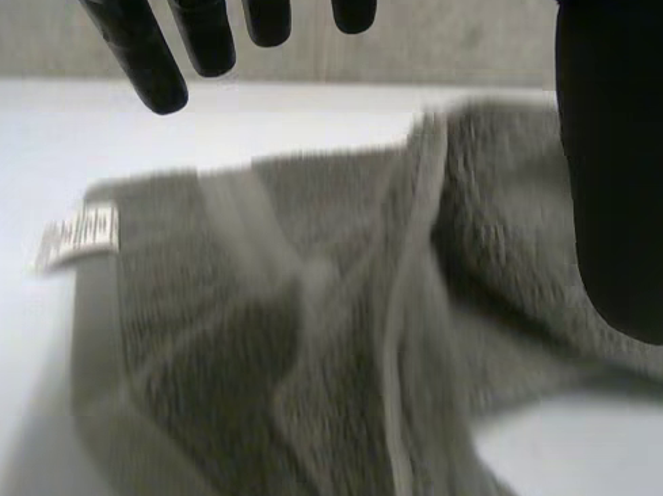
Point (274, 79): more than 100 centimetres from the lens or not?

No

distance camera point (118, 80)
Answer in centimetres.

Point (118, 80) sits about 66.3 centimetres away.

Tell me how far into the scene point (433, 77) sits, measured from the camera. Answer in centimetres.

Close to 74.0 centimetres.

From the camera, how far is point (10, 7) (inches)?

About 24.2 inches from the camera.

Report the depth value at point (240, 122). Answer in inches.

I'd estimate 21.5 inches.

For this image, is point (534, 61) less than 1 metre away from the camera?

Yes

